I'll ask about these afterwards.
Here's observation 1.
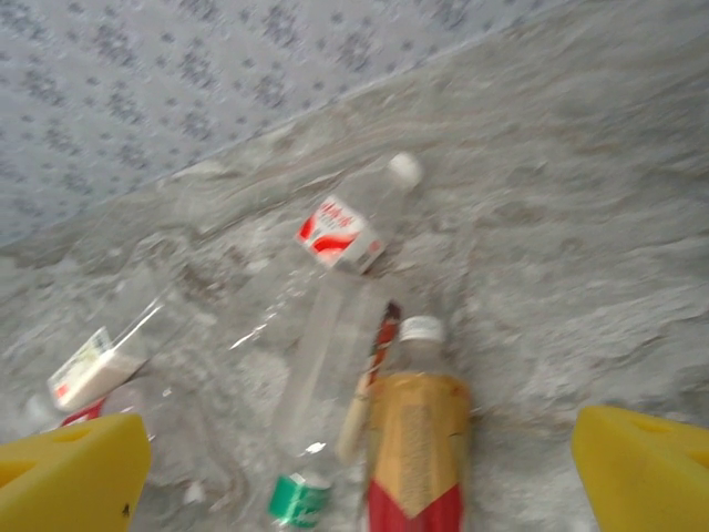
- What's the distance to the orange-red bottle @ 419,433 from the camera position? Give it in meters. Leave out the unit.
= 0.255
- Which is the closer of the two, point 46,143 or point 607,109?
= point 607,109
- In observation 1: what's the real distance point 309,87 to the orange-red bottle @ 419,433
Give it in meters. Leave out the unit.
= 0.432
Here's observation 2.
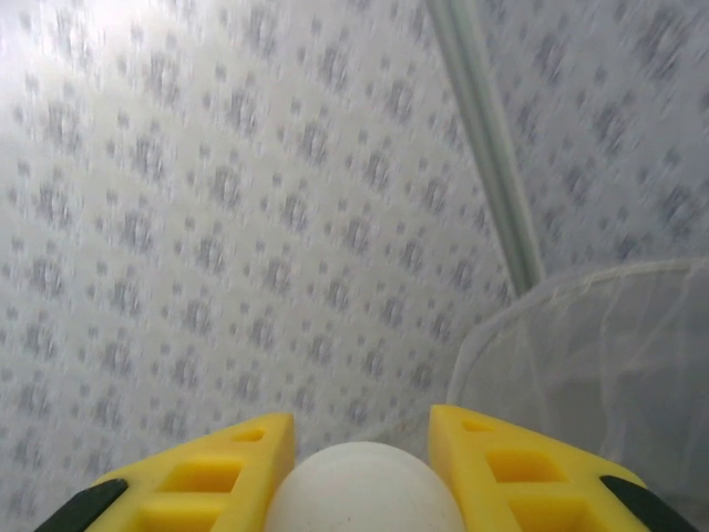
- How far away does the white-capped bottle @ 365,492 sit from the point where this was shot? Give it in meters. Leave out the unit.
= 0.060
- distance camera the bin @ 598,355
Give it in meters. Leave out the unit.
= 0.344
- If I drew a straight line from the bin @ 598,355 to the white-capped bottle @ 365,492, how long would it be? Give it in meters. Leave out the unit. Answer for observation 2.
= 0.345
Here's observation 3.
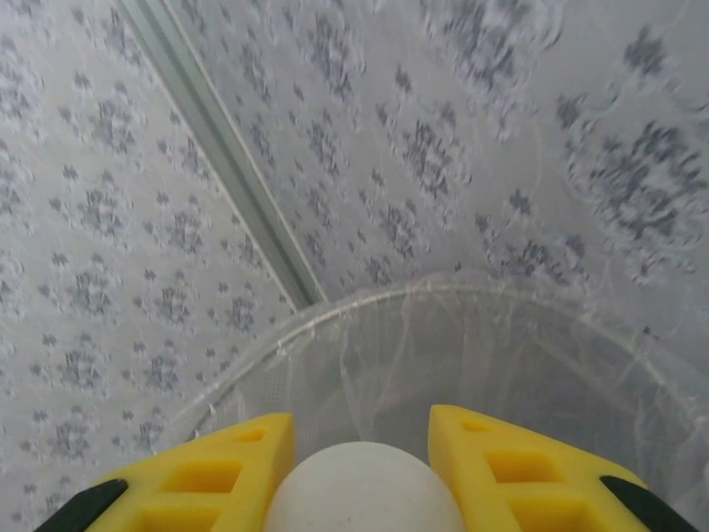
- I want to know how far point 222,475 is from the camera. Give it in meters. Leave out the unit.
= 0.066
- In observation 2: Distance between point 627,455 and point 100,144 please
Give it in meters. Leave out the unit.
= 0.599
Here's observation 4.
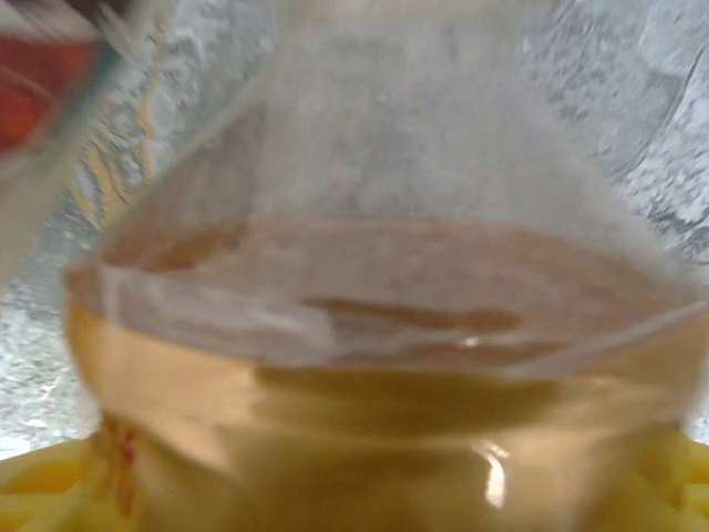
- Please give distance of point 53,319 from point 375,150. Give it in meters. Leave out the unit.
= 0.074
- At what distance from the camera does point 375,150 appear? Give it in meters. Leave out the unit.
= 0.081
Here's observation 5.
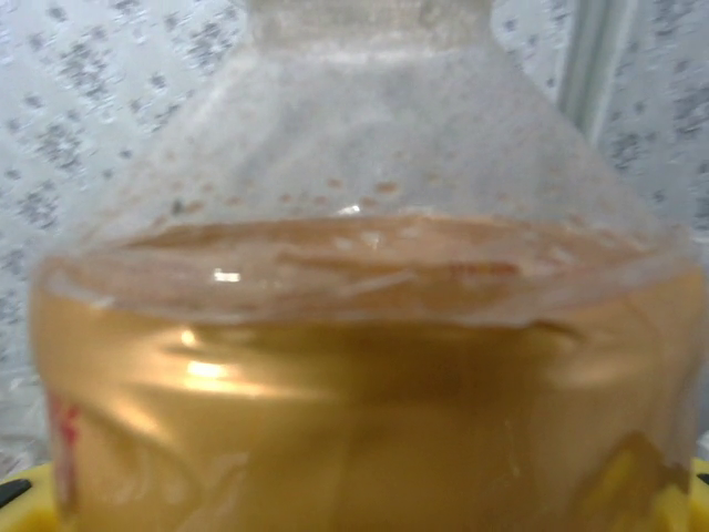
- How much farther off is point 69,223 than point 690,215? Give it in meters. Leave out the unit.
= 0.102
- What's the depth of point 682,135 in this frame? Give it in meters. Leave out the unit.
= 0.375
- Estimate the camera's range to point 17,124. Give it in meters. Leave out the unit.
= 0.411
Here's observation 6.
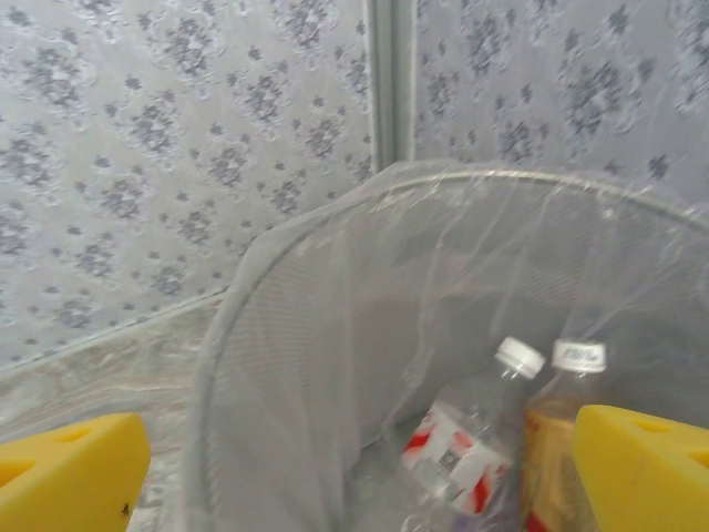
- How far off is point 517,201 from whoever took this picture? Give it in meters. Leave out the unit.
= 0.253
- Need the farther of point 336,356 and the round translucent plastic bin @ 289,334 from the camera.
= point 336,356
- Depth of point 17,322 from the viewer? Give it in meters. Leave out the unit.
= 0.498
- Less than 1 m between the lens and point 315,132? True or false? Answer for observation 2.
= true
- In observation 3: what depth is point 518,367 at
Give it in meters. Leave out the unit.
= 0.247
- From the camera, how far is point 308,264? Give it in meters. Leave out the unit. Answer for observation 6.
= 0.224
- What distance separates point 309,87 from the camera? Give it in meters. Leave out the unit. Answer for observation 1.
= 0.531
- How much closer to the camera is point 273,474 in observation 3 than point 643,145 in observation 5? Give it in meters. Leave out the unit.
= 0.349
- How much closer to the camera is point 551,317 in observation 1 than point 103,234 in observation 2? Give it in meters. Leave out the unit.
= 0.183
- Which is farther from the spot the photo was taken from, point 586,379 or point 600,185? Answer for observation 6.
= point 586,379
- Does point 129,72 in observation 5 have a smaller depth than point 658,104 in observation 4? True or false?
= false
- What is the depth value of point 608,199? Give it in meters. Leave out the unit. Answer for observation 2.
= 0.413
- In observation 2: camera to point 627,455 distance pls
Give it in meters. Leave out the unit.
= 0.370
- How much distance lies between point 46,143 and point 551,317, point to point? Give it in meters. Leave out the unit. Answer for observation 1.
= 0.653
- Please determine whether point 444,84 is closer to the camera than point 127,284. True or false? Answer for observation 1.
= true
